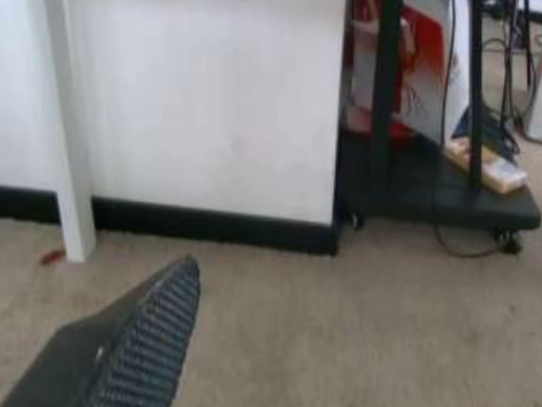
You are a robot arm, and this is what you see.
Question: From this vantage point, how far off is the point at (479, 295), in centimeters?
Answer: 91.2 cm

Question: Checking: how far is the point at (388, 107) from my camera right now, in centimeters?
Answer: 99.9 cm

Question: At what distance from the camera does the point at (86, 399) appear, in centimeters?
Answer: 8.2 cm

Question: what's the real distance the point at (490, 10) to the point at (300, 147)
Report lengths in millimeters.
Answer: 2185 mm

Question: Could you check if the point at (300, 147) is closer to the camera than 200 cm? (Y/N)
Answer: Y

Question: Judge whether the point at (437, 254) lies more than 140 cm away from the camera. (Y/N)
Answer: N

